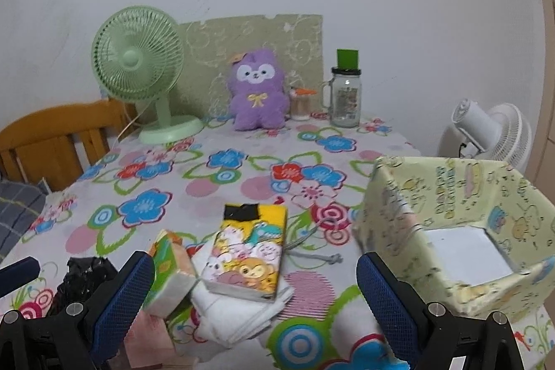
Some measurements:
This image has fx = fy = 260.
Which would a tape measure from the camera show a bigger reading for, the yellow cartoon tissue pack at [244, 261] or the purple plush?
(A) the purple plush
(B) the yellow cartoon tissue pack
A

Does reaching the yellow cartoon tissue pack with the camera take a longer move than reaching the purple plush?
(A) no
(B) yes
A

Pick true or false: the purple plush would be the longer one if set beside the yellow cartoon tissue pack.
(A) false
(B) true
B

